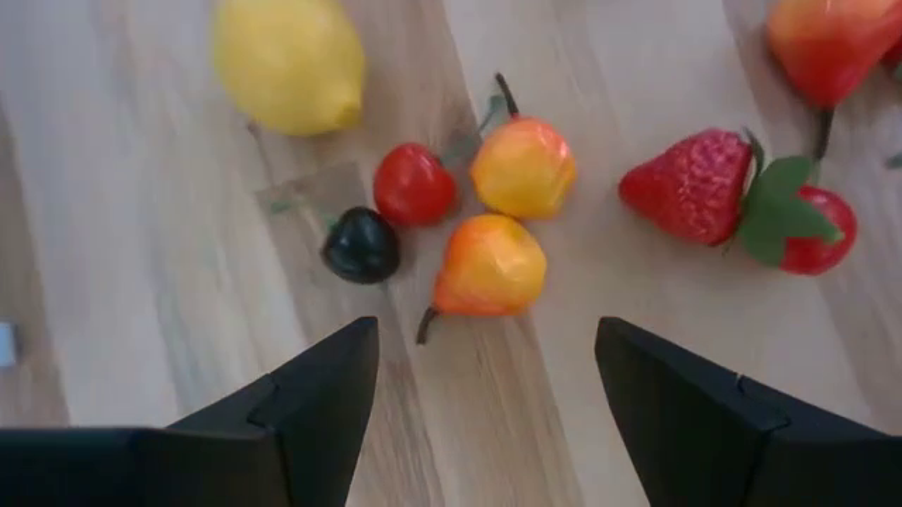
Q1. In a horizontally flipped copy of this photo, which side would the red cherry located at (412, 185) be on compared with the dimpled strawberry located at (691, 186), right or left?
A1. right

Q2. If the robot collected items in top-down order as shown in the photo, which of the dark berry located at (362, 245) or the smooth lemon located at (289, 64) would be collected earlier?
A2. the smooth lemon

